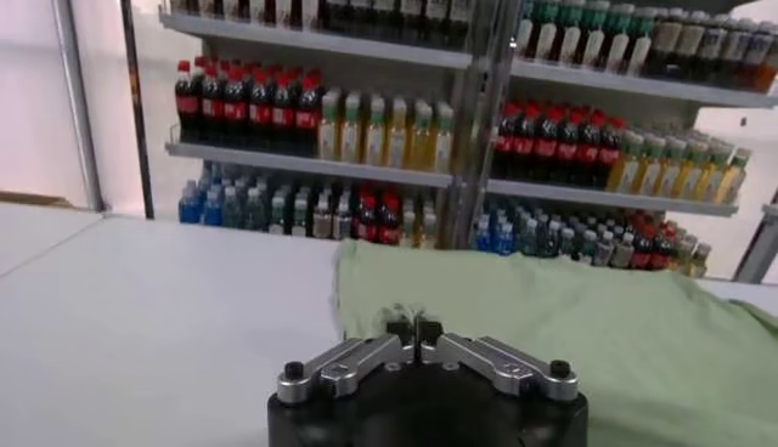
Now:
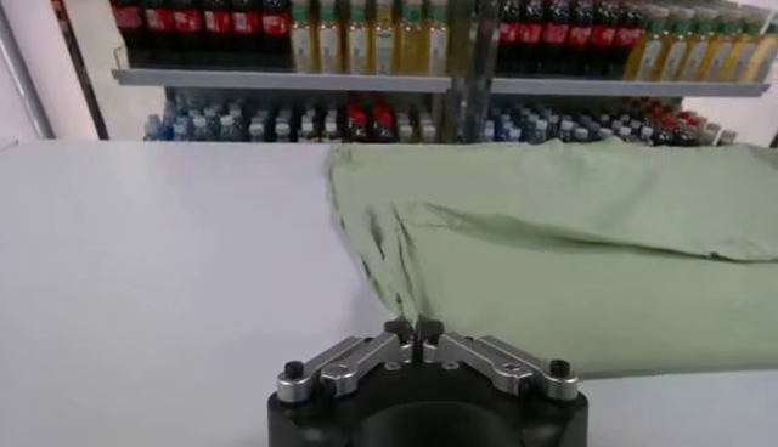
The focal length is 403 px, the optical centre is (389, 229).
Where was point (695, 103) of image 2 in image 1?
[676, 215]
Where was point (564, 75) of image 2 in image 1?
[553, 183]
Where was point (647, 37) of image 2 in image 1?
[626, 158]
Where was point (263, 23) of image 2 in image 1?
[296, 118]
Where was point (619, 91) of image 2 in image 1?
[602, 200]
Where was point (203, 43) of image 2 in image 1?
[245, 129]
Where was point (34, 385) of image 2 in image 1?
[121, 403]
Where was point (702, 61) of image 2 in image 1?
[674, 182]
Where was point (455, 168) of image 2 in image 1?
[429, 271]
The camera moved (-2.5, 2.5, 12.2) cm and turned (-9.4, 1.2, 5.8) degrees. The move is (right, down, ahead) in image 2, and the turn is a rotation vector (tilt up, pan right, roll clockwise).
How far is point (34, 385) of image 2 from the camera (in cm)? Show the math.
Match in image 1: (121, 403)
Lens distortion: small
With the camera's turn undone = (121, 403) rotated by (9.4, -1.2, -5.8) degrees = (140, 356)
Disparity in x = 140 − 34 = 106 px
Pixels from centre = 140 − 389 = -249 px
Depth = (focal length × move right − pixels from centre × move ahead) ÷ disparity = (403 × (-2.5) − (-249) × 12.2) ÷ 106 = (-1007.5 − (-3037.8)) ÷ 106 = 2030.3 ÷ 106 = 19.2 cm
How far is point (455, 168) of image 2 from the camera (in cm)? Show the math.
Match in image 1: (429, 271)
Lens distortion: small
With the camera's turn undone = (429, 271) rotated by (9.4, -1.2, -5.8) degrees = (421, 201)
Disparity in x = 421 − 455 = -34 px
Pixels from centre = 421 − 389 = 32 px
Depth = (focal length × move right − pixels from centre × move ahead) ÷ disparity = (403 × (-2.5) − 32 × 12.2) ÷ (-34) = (-1007.5 − 390.4) ÷ (-34) = -1397.9 ÷ (-34) = 41.1 cm
